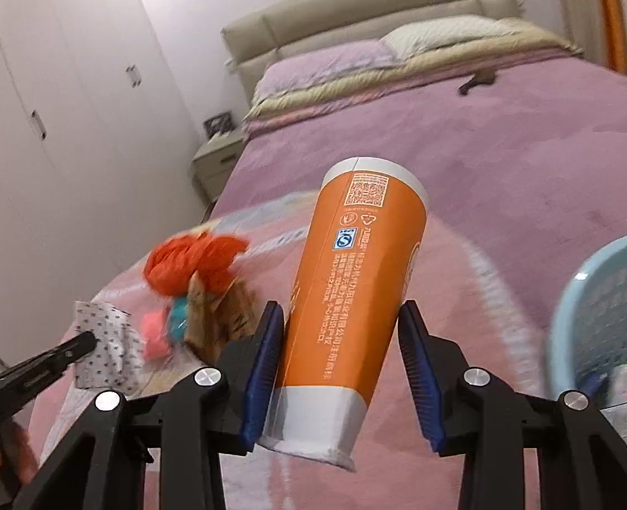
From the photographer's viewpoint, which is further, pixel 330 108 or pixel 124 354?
pixel 330 108

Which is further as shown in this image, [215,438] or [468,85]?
[468,85]

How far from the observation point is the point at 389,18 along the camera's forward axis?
5.294 feet

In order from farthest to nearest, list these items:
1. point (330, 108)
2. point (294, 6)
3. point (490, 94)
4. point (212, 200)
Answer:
point (212, 200), point (294, 6), point (330, 108), point (490, 94)

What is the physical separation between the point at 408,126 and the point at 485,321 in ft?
3.066

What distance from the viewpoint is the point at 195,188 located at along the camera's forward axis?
2.153 m

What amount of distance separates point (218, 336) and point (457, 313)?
0.205 metres

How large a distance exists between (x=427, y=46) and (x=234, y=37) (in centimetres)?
115.5

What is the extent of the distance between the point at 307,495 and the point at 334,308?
0.156m

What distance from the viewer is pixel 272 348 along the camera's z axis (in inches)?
3.91

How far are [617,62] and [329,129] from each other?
1868 mm

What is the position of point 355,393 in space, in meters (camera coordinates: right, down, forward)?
(0.011, 0.040, 0.094)

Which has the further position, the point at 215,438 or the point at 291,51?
the point at 291,51

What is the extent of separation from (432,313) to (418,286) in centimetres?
3.0

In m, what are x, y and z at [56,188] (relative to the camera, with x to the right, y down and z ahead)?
(-1.006, -0.231, 1.049)

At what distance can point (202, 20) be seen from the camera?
1.810 meters

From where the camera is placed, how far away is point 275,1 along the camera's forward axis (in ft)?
5.703

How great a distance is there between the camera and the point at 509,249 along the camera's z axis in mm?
497

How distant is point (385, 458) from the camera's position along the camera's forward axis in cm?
18.0

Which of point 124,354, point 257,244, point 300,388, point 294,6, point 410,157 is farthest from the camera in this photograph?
point 294,6

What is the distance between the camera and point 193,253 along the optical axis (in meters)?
0.331

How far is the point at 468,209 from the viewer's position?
1.998 feet

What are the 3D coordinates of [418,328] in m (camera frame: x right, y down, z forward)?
(0.031, 0.022, 0.098)
